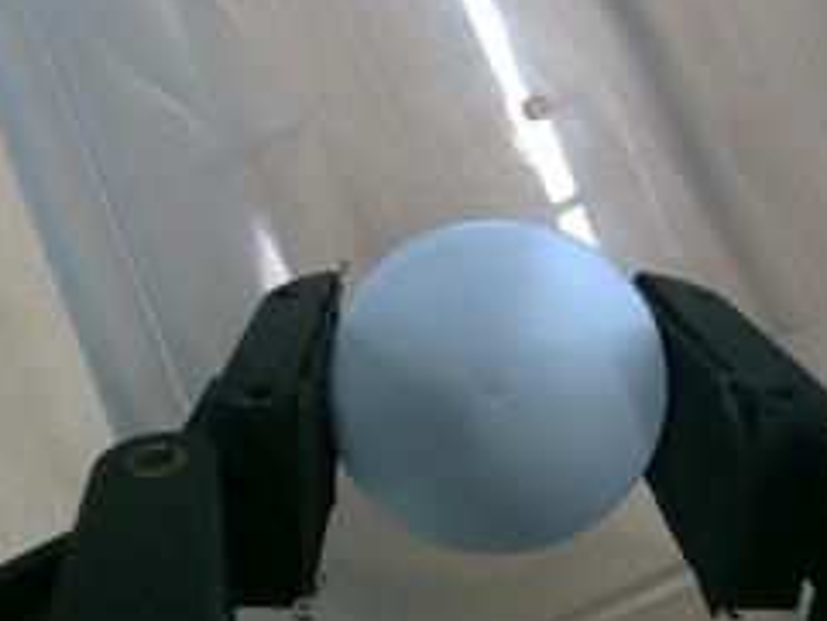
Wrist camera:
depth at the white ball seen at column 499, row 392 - 81 mm
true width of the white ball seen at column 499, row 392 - 38 mm
